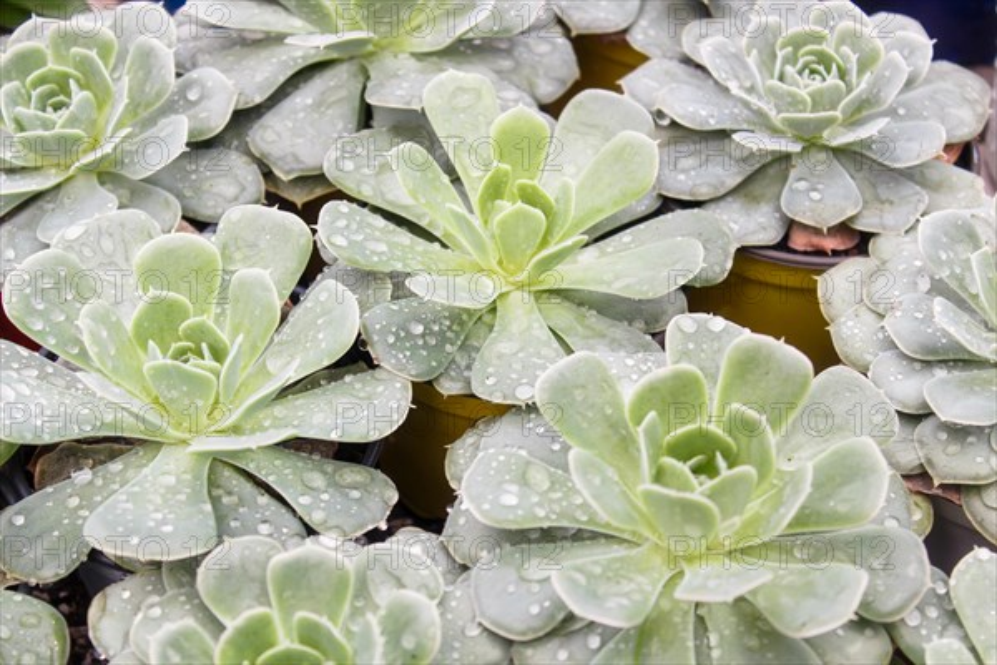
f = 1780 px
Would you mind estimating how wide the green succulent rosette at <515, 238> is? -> It measures about 137mm.
